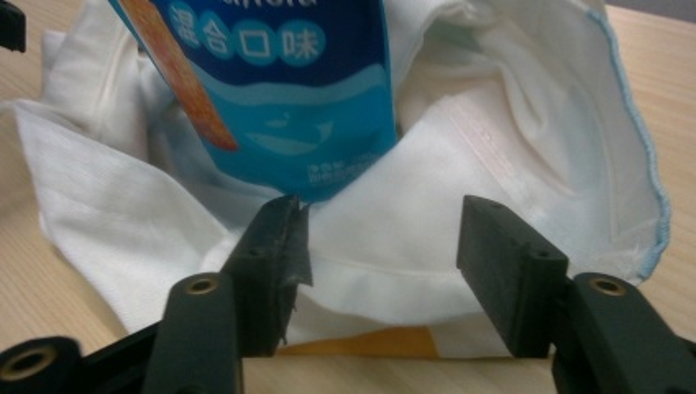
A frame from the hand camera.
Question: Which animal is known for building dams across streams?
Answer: Beavers are known for building dams across streams.

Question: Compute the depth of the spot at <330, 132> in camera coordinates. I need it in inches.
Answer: 6.0 in

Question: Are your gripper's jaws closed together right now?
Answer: No, the jaws are open with a gap between them.

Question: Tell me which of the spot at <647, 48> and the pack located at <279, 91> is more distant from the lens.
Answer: the spot at <647, 48>

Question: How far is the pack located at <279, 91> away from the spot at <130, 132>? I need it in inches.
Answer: 4.8 in

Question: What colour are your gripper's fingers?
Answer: My gripper's fingers are black.

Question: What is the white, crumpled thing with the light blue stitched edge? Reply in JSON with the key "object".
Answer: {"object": "cloth bag"}

